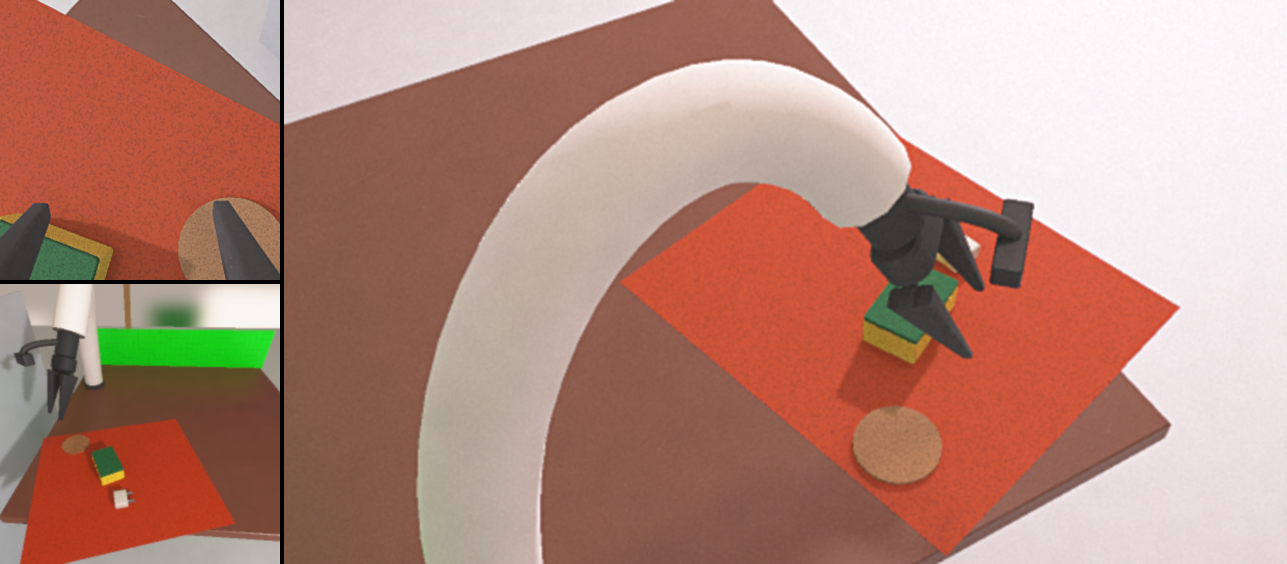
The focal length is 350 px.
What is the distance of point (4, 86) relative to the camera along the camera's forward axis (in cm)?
33.2

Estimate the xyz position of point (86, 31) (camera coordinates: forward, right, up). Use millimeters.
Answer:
(318, -47, 96)

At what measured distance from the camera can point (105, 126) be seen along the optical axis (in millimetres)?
306

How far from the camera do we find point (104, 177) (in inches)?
11.88

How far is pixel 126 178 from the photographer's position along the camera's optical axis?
297 mm

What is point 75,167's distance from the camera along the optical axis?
30.9cm

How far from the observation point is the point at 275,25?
2.890ft

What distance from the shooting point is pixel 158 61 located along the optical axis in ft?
0.984

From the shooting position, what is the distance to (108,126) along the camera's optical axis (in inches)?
12.01

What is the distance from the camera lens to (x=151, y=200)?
29.0 centimetres
